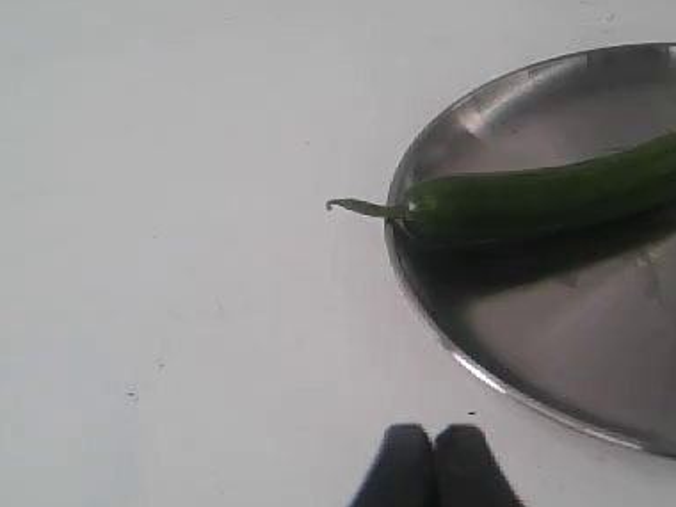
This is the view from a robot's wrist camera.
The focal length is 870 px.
(1) distance from camera to the dark-green vegetable @ (557, 189) (inches)? Roughly is fine.
Solution: About 14 inches.
(2) Tell me the distance between the camera and pixel (340, 363). Measure in inches. Roughly is fine.
Solution: About 13 inches.
(3) In terms of distance from the camera, by what margin does pixel (89, 312) exceed pixel (675, 497) (inches)? Roughly is fine.
Solution: About 4 inches.
(4) I'm checking: pixel (659, 475) further than 4.3 inches from the camera?
Solution: Yep.
(5) How far does the camera sit from pixel (344, 292) (inches)? Roughly is fine.
Solution: About 14 inches.
